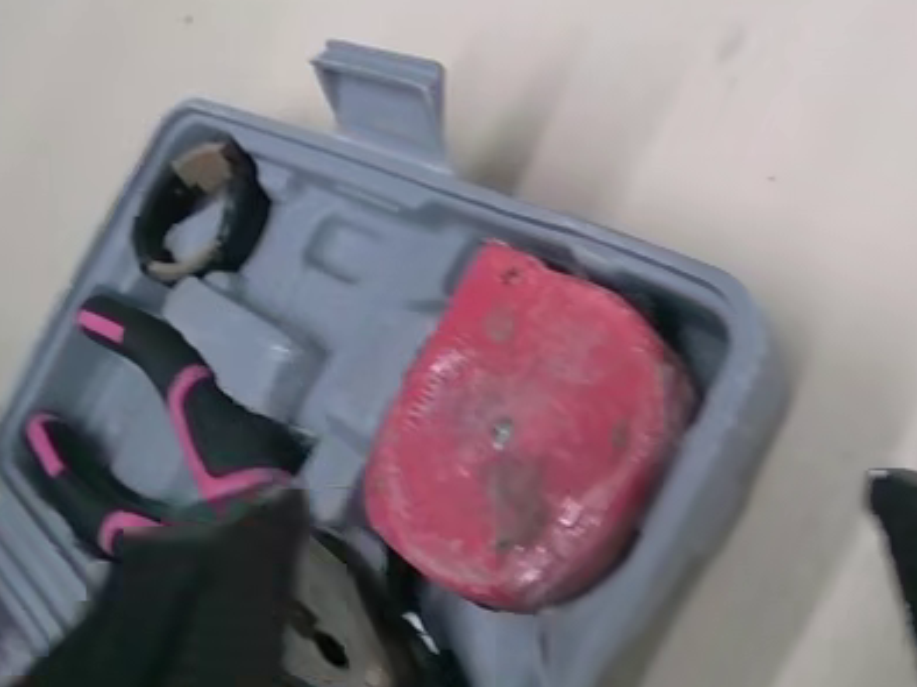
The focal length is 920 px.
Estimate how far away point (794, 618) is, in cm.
13.9
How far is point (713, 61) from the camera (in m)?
0.178
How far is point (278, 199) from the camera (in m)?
0.230
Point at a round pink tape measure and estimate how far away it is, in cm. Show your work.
Location: (517, 427)
Opposite edges: (452, 589), (603, 287)
Span in the image = sqrt((603 - 452)^2 + (589 - 287)^2) = 338 px
Actual span: about 5.5 cm
Depth = focal length * actual span / span in the image = 920 * 5.5 / 338 = 15.0 cm
